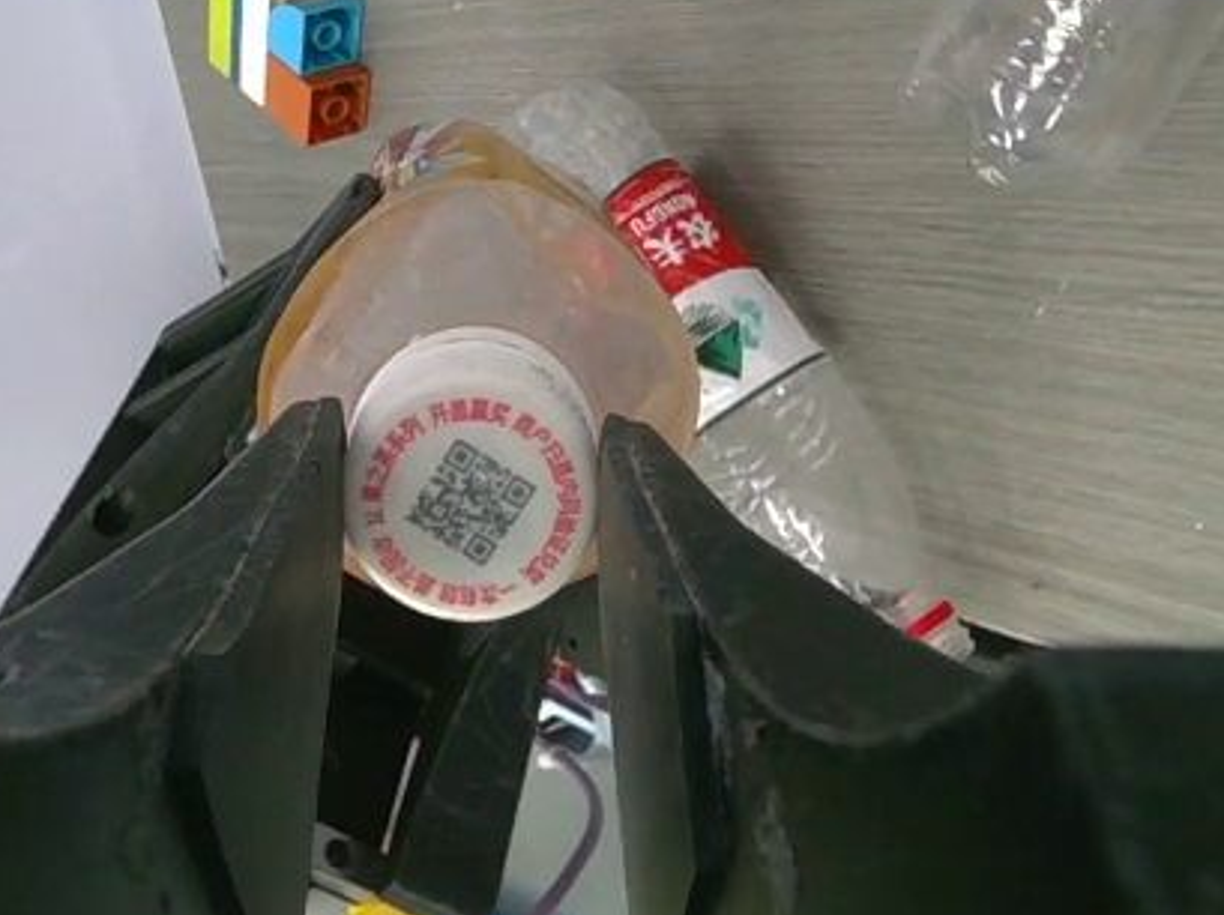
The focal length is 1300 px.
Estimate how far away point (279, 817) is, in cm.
10.6
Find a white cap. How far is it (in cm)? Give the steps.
Location: (474, 411)
Endpoints: (471, 327), (471, 620)
Span in pixels = 620 - 327 = 293 px
Real span: about 3.2 cm
Depth = focal length * real span / span in pixels = 1300 * 3.2 / 293 = 14.2 cm
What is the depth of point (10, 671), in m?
0.07
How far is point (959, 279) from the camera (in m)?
0.39
